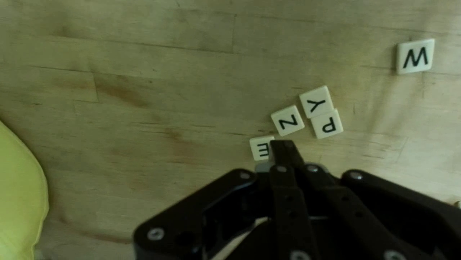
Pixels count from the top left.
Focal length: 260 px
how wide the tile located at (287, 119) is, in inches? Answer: About 0.7 in
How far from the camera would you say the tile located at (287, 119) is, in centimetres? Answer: About 18.6 cm
